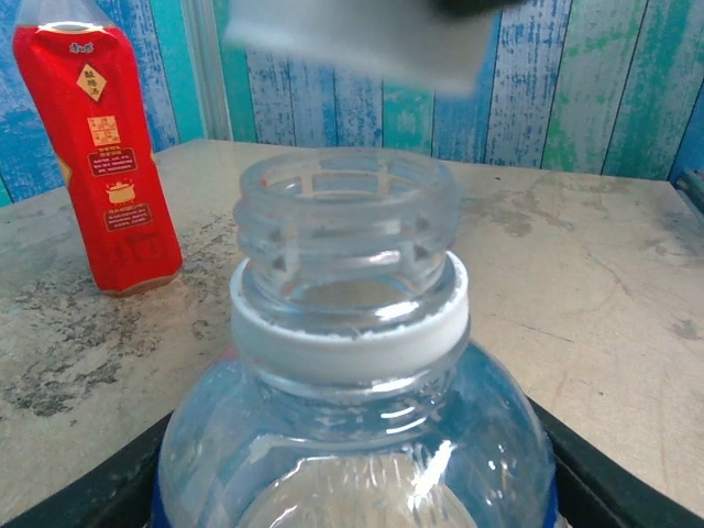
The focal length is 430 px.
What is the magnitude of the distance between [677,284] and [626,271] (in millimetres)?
34

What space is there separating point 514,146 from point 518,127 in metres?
0.029

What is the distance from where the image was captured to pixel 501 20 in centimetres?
55.7

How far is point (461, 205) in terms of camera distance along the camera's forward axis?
18.15 inches

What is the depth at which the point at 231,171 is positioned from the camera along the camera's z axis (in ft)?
1.899

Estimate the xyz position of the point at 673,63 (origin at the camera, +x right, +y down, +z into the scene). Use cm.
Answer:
(38.7, -24.3, 51.4)

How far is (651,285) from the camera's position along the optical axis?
1.041ft

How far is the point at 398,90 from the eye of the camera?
648 mm

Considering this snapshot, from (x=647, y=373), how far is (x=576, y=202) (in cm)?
27.0

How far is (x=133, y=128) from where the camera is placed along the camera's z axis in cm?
27.6

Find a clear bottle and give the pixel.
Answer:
[351, 330]

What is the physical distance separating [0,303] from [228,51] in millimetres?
583

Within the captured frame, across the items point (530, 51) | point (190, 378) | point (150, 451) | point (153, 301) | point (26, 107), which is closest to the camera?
point (150, 451)

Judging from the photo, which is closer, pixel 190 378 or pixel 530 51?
pixel 190 378

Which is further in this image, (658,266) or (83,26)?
(658,266)

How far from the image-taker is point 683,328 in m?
0.273

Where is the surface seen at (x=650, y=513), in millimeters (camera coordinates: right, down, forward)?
(36, 30, 51)

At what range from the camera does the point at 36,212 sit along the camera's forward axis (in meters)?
0.454

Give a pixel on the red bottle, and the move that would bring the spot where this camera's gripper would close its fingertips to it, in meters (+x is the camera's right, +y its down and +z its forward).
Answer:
(106, 166), offset (-0.160, -0.096, 0.179)
